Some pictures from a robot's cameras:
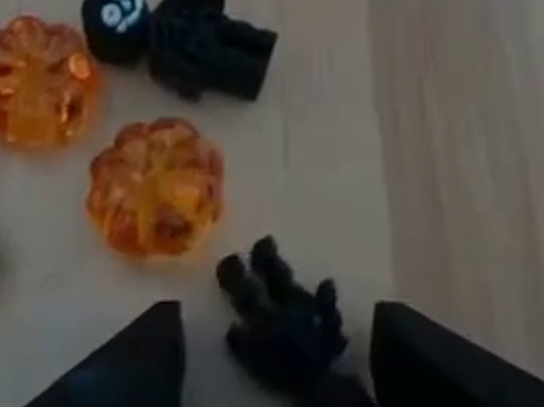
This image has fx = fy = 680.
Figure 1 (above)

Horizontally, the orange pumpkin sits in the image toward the left.
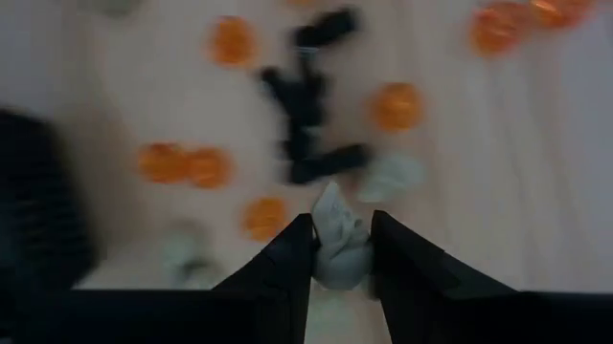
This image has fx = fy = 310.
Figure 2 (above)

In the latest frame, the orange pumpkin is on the left.
